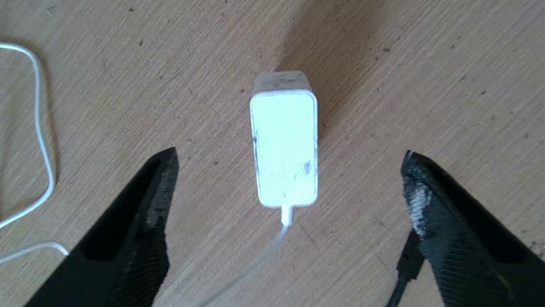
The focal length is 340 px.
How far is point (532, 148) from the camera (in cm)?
19.3
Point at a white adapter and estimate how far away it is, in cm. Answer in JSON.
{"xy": [283, 102], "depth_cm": 14.2}
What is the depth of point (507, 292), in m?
0.068
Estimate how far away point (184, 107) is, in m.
0.202
